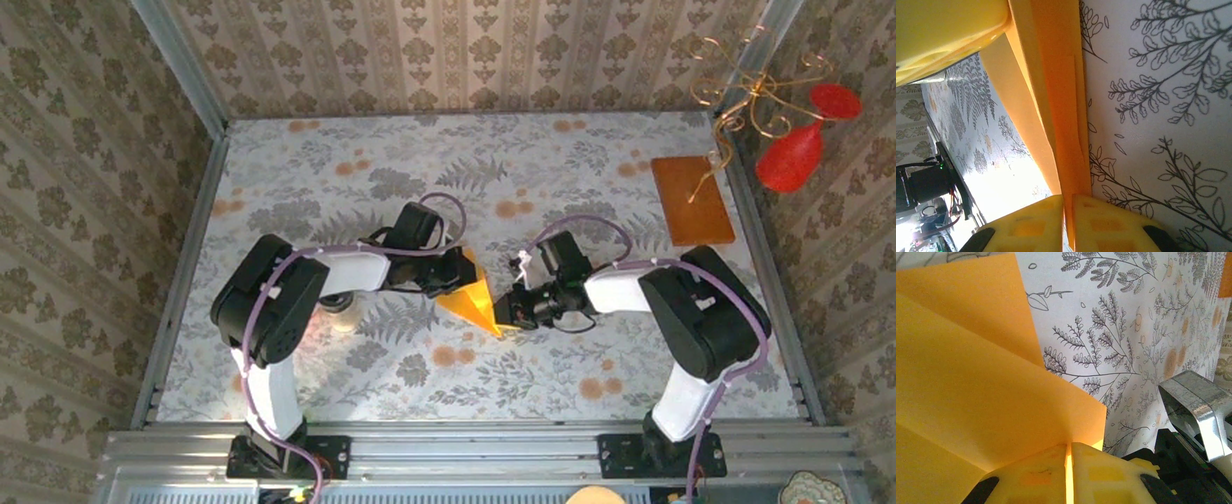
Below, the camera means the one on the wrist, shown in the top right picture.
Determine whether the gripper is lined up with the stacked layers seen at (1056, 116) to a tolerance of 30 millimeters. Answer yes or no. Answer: No.
